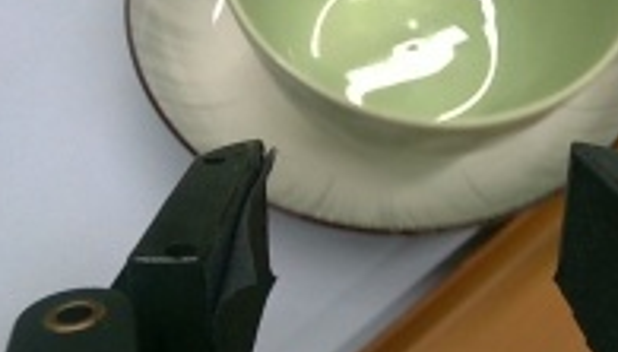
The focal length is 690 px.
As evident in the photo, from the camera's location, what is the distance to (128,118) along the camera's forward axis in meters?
0.251

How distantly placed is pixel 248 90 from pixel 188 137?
0.039 metres

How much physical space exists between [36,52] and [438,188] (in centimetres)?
15.8

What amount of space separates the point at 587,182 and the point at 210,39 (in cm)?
18.3

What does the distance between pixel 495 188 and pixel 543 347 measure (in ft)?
0.170

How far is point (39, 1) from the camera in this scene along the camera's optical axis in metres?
0.273

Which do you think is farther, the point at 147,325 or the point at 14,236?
the point at 14,236

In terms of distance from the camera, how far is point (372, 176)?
23.1cm

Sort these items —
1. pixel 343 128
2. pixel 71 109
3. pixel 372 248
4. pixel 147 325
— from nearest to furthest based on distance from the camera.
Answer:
pixel 147 325 → pixel 343 128 → pixel 372 248 → pixel 71 109

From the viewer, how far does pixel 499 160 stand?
229 millimetres

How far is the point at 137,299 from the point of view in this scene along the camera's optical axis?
7.5 centimetres

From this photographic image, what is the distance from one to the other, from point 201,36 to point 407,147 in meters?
0.093

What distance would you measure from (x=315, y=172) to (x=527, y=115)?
78 mm

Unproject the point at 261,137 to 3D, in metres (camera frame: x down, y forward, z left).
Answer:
(-0.013, 0.238, 0.016)

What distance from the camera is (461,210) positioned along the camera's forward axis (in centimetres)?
21.0

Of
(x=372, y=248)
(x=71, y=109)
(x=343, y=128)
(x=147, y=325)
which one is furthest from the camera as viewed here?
(x=71, y=109)

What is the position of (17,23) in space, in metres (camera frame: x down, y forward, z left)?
(-0.058, 0.269, 0.111)

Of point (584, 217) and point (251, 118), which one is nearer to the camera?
point (584, 217)

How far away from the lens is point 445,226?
0.201 meters

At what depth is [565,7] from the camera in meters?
0.227

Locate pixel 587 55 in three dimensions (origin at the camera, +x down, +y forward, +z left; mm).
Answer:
(-37, 205, -86)

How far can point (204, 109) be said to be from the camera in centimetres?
23.5

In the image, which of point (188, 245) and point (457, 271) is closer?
point (188, 245)
